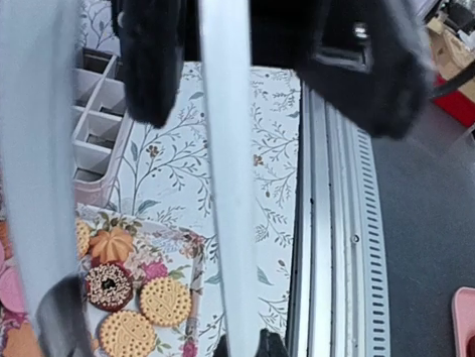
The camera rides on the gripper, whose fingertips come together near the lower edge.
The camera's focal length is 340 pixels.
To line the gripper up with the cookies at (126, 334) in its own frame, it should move 0.107 m to the left and 0.152 m down.
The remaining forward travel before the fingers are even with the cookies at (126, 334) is 0.115 m.
